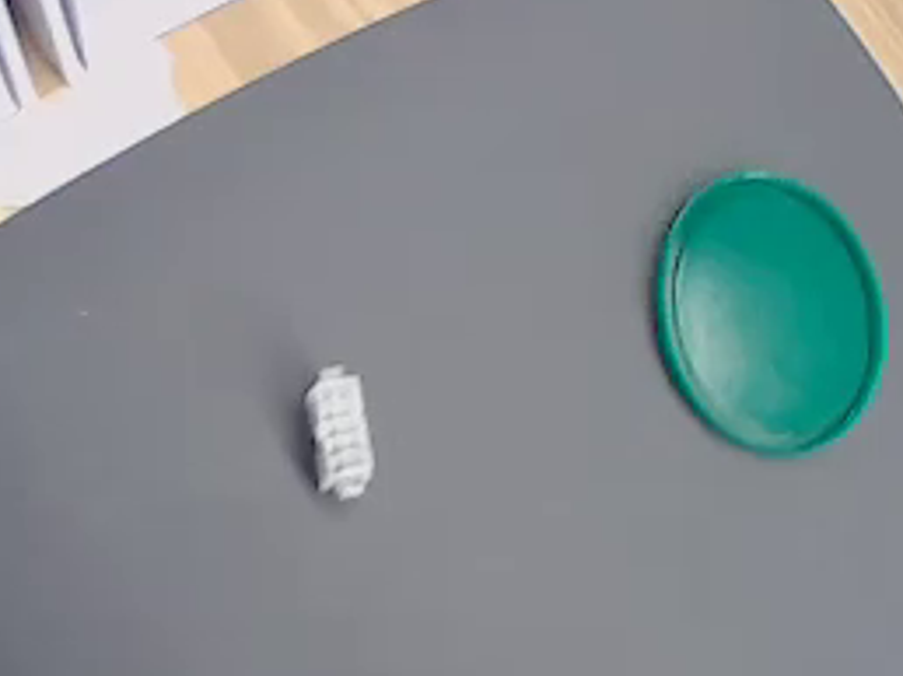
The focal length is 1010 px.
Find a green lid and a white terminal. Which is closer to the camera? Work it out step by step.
Green lid: pixel (771, 309), depth ≈ 26.7 cm
White terminal: pixel (341, 432), depth ≈ 23.4 cm
Compare the depths: 23.4 < 26.7
Closer to the camera: white terminal
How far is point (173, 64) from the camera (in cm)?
27.6
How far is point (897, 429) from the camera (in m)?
0.27
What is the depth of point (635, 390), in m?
0.26
